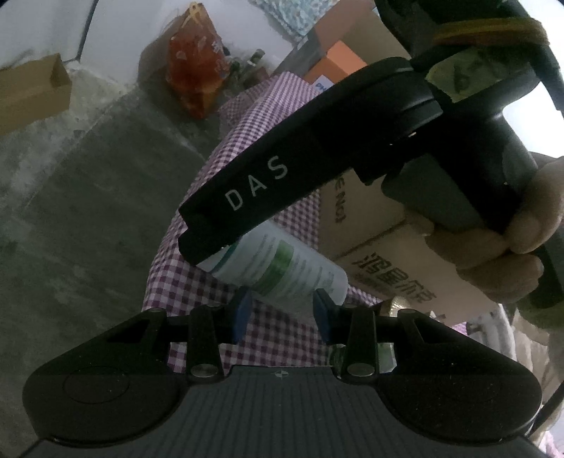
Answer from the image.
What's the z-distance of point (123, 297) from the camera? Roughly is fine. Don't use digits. Fifty-one centimetres.
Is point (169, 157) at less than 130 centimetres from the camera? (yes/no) Yes.
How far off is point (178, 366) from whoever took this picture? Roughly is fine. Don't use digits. Thirteen centimetres.
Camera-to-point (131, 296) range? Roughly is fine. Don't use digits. Fifty-two centimetres.
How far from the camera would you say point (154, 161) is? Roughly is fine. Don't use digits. Seventy-two centimetres.
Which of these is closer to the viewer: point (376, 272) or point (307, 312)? Point (307, 312).
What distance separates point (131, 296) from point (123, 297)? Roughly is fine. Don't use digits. Two centimetres.
